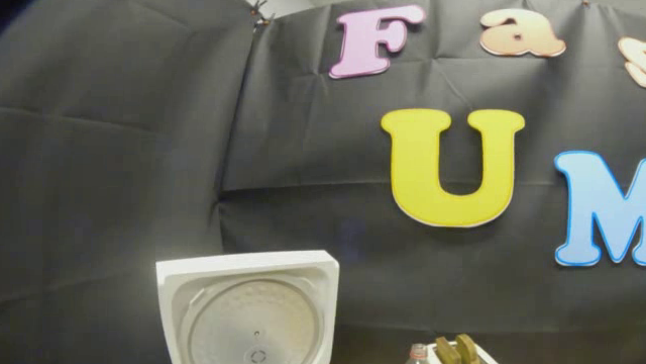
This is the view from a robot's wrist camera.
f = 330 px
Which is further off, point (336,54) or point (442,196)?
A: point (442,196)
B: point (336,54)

B

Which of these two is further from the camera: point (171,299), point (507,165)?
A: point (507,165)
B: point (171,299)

A

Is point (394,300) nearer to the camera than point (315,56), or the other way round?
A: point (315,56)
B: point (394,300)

B

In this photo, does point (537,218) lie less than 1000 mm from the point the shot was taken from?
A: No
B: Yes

B

